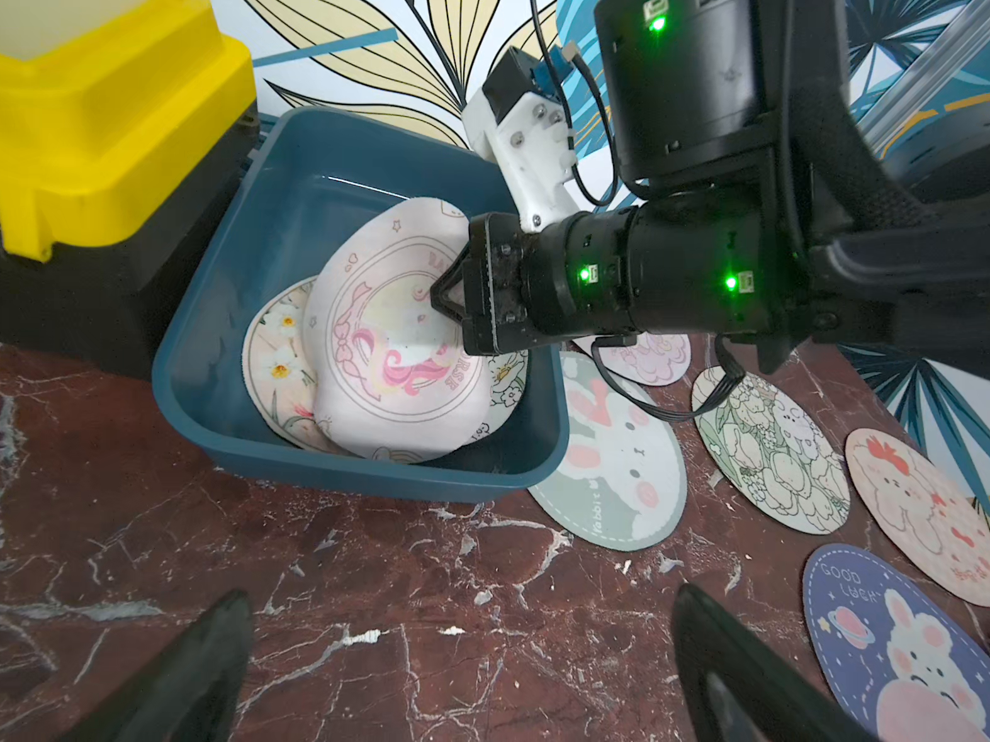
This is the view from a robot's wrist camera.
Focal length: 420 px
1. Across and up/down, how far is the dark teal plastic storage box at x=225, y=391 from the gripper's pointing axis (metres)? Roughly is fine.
left by 0.16 metres, down by 0.06 metres
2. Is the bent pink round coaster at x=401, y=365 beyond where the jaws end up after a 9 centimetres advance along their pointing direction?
yes
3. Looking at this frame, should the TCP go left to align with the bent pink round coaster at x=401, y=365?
yes
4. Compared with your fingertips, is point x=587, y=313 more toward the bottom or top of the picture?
top
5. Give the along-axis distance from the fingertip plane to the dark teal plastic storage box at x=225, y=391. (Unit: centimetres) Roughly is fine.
19 centimetres
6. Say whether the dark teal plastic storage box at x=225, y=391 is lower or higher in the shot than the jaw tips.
higher
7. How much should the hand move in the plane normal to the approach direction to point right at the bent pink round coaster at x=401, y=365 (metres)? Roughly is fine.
left by 0.04 metres, down by 0.05 metres
